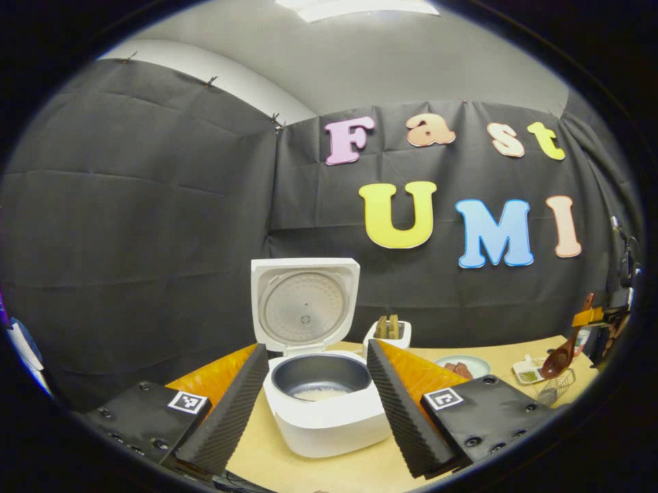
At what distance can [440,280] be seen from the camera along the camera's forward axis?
82.4 centimetres

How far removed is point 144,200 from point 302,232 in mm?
795

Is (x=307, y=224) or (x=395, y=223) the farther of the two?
(x=307, y=224)

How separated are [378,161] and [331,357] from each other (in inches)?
39.43

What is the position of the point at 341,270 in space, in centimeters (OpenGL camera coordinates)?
(3.0, -6.5, -51.5)

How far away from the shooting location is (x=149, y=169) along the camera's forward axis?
0.59 meters

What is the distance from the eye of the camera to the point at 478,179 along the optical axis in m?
0.77

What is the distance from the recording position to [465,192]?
0.80 m

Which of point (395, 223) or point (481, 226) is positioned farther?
point (395, 223)

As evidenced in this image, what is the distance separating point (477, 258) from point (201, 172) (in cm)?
129.0

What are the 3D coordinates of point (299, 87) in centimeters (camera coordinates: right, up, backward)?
(-36.9, 264.1, -236.3)

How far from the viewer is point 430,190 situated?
88.1 cm

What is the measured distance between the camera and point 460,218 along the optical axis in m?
0.81

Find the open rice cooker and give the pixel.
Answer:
(319,403)

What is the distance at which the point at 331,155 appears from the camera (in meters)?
1.17

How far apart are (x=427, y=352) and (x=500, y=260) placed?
520 mm

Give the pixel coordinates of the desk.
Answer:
(312,472)

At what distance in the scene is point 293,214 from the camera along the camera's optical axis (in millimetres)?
1203

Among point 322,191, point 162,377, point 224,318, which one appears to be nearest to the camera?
point 162,377
